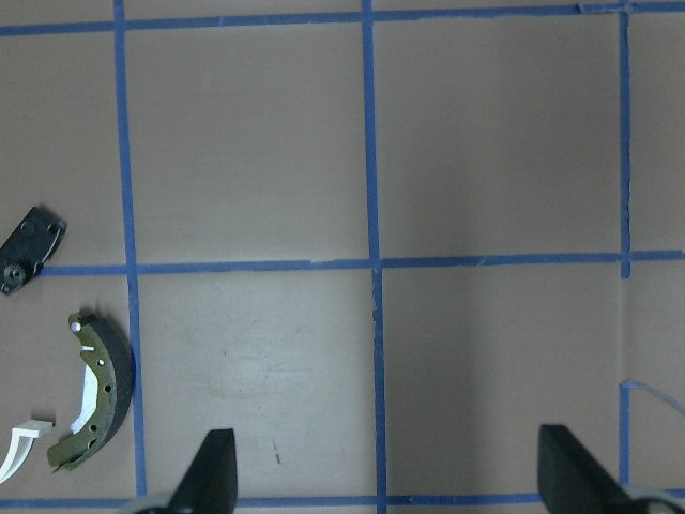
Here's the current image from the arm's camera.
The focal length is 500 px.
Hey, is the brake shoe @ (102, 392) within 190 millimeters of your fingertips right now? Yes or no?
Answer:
no
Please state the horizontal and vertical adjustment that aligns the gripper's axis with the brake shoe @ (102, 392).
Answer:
left 246 millimeters, then down 104 millimeters
